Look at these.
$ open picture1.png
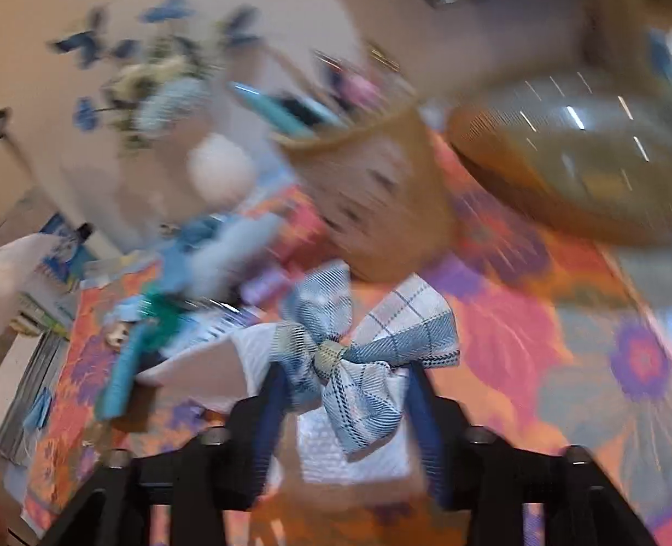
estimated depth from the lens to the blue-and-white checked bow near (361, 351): 0.119 m
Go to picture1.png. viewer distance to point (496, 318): 0.182 m
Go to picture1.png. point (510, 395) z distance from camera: 0.147 m
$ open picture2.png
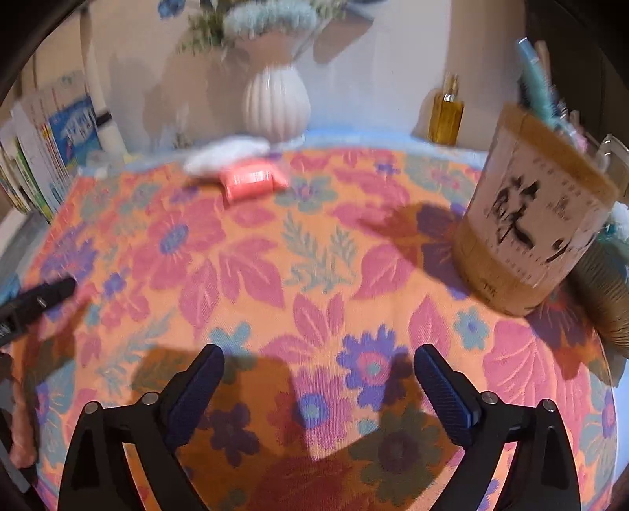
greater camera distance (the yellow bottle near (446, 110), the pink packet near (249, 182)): The yellow bottle
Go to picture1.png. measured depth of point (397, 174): 0.184 m
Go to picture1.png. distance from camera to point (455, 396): 0.163 m
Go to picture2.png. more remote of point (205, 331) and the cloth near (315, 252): The cloth near (315, 252)
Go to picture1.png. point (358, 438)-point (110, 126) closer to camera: Point (358, 438)
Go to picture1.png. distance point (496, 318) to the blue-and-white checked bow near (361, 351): 0.106 m
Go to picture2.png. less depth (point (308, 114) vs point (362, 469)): Point (362, 469)
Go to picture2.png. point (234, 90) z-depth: 0.301 m
